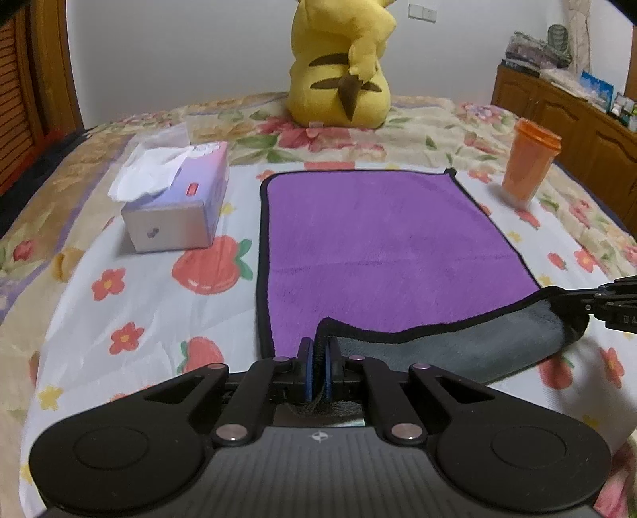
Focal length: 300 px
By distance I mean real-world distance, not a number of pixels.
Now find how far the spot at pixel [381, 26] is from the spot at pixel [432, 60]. 49.1 inches
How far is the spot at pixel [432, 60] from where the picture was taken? 50.2 inches
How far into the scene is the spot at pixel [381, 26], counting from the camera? 16.4 inches
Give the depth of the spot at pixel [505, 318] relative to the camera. 8.6 inches
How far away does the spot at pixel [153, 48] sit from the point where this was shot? 38.9 inches
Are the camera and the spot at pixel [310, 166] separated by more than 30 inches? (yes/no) no
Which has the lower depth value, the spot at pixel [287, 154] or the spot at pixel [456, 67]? the spot at pixel [287, 154]
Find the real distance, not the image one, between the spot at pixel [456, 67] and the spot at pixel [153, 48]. 66.8 inches
